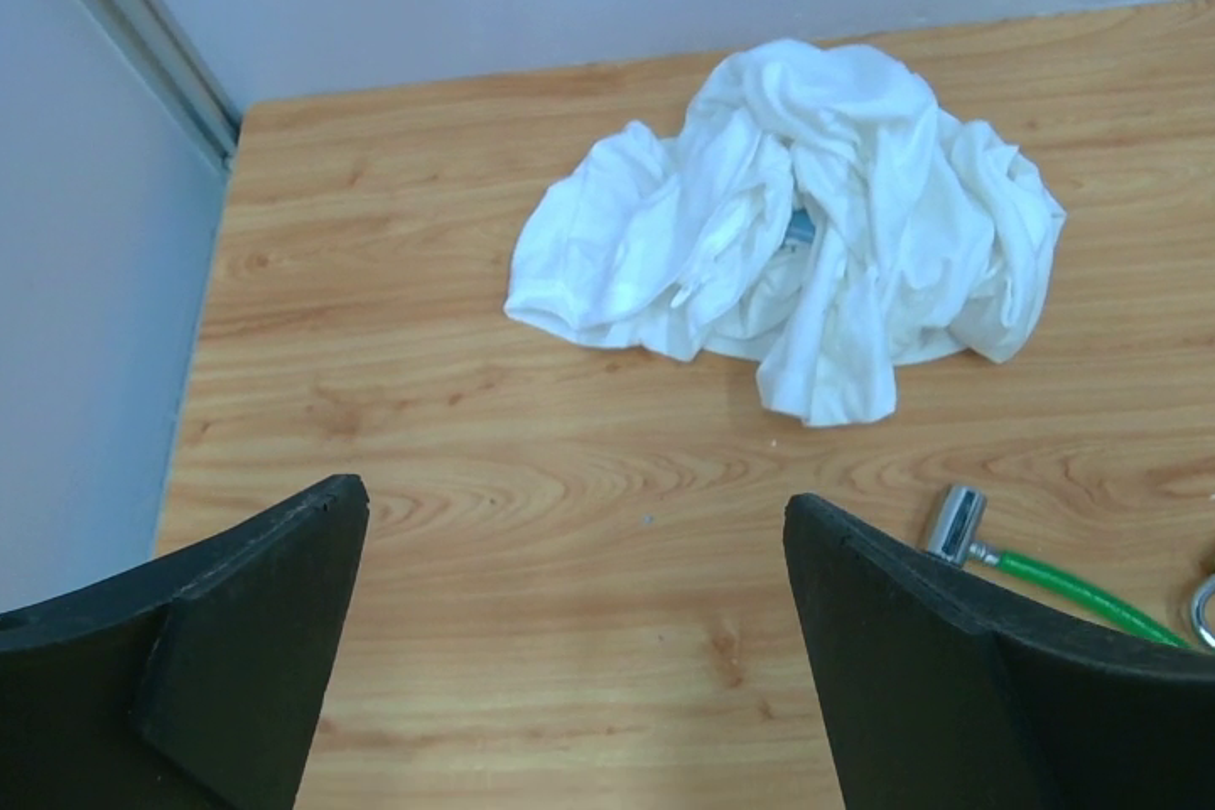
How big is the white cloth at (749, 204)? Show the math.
True span ≈ 27.9 cm
Endpoints: (590, 149), (1043, 307)
Span in pixels = √((1043 - 590)² + (307 - 149)²) = 480 px
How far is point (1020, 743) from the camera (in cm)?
7.0
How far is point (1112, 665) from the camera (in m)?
0.064
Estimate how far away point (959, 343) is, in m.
0.406
